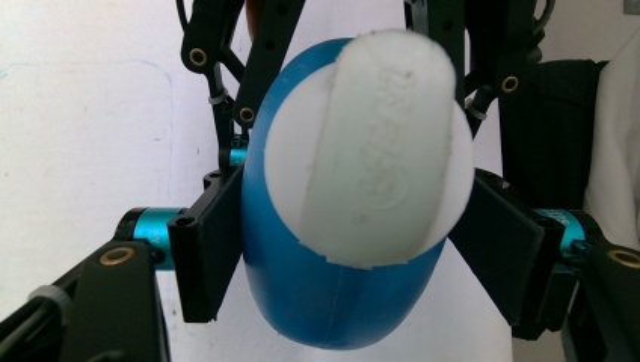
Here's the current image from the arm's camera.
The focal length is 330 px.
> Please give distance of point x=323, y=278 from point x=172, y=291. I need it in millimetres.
258 mm.
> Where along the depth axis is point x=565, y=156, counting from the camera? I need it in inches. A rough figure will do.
15 in.
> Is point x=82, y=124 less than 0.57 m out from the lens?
Yes.
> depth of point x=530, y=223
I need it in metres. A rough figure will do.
0.08 m.
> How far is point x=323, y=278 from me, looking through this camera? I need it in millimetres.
80 mm.
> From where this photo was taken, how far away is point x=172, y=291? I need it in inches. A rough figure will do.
11 in.
